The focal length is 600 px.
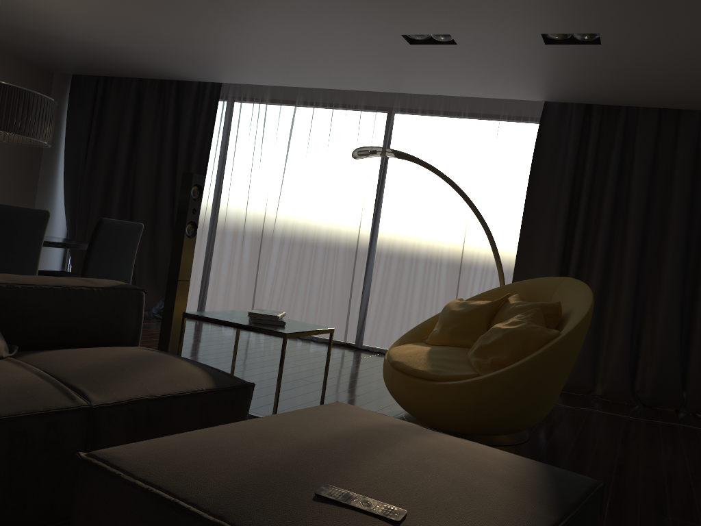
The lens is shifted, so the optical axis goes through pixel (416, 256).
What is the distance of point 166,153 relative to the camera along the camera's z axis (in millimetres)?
6575

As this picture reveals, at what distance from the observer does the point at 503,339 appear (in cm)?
330

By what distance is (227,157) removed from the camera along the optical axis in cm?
661

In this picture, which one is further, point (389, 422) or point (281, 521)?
point (389, 422)

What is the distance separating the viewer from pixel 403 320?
6.03 meters

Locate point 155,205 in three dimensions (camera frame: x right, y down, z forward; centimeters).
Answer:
(-290, -57, 667)

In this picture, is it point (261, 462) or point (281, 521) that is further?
point (261, 462)

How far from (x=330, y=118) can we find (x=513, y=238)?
2310 millimetres

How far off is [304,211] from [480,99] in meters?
2.14

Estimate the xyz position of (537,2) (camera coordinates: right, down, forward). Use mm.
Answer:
(680, -1428, 3378)

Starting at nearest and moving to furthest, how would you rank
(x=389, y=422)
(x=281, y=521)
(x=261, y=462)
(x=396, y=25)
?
(x=281, y=521)
(x=261, y=462)
(x=389, y=422)
(x=396, y=25)

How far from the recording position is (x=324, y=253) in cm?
629

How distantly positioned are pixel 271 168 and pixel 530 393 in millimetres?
4329

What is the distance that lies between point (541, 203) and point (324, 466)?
4.23 meters

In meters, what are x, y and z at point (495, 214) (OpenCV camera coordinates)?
(0.76, -0.41, 5.79)

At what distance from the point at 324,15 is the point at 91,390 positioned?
2.92m

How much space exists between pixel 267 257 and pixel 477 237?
7.49ft

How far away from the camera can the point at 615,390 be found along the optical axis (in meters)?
5.19

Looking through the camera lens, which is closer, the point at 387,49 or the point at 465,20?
the point at 465,20

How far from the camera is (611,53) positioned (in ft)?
13.0

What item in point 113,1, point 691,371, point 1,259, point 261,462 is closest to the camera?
point 261,462

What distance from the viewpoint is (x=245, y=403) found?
2391 millimetres

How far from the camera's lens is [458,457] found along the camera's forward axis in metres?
1.70
